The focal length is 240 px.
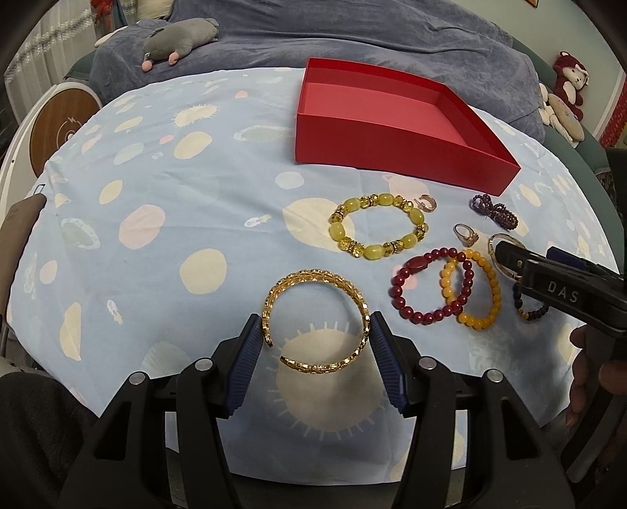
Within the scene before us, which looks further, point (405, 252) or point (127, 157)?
point (127, 157)

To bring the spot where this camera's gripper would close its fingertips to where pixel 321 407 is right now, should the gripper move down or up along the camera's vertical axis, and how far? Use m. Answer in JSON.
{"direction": "down", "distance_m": 0.047}

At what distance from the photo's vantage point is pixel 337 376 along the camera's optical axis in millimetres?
121

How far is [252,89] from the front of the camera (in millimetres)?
301

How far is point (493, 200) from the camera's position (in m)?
0.21

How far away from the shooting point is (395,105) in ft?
1.00

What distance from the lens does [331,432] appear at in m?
0.10

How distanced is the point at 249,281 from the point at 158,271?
6.8cm

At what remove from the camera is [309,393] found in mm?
115

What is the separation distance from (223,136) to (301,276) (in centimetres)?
18.8

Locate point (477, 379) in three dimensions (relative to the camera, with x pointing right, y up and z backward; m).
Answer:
(0.058, -0.045, -0.063)

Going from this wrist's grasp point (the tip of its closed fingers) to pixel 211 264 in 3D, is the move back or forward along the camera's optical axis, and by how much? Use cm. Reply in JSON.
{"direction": "forward", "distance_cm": 1.9}

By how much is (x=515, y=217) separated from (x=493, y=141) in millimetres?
109

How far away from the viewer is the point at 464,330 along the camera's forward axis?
138 millimetres

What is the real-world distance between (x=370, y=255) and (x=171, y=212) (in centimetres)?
15.8

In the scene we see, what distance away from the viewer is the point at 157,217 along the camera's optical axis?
0.545 ft

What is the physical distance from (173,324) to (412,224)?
18.8cm

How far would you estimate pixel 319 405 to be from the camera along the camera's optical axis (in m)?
0.11

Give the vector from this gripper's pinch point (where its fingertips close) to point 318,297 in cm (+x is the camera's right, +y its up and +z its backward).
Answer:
(0.3, 0.9, -1.4)

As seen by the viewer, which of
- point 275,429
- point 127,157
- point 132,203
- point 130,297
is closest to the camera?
point 275,429

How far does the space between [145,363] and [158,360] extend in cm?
1.1

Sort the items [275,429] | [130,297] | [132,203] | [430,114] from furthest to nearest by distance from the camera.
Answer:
[430,114], [132,203], [130,297], [275,429]

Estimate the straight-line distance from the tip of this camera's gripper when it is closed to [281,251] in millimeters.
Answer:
51

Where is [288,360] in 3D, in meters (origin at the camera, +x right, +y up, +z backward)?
(-0.014, -0.057, -0.120)

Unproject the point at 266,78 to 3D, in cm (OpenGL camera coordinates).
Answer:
(-8.3, 30.6, -33.3)

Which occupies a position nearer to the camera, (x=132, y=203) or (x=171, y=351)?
(x=171, y=351)

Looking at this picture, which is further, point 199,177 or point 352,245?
point 199,177
